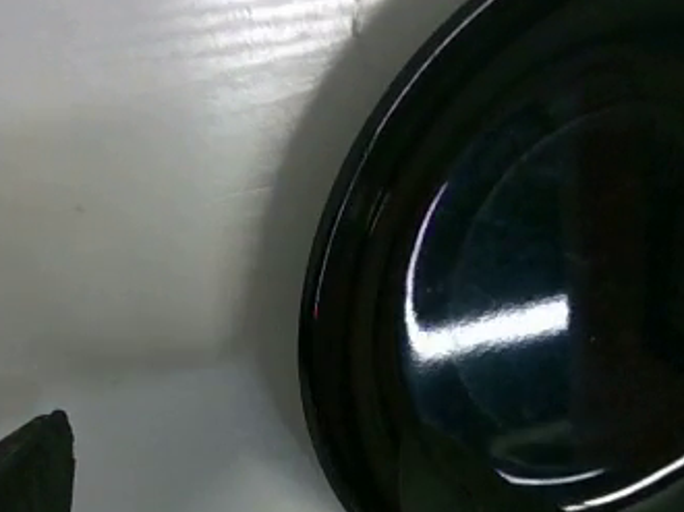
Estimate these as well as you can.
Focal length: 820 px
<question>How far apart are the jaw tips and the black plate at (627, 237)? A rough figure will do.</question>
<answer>Approximately 9 cm</answer>
